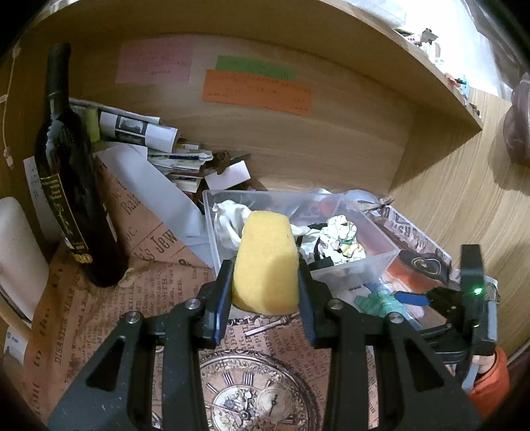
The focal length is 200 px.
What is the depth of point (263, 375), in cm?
15.3
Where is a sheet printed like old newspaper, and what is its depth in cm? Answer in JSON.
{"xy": [264, 359], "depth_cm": 17.0}
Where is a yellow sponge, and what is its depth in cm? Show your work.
Pixel: (265, 271)
Edge pixels: (235, 263), (297, 263)
Span in the image = 297 - 235 = 62 px
True span ≈ 3.3 cm
Distance from the camera = focal length × true span / span in the image = 200 × 3.3 / 62 = 10.6 cm
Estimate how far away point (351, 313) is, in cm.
7.0
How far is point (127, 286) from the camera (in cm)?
20.1
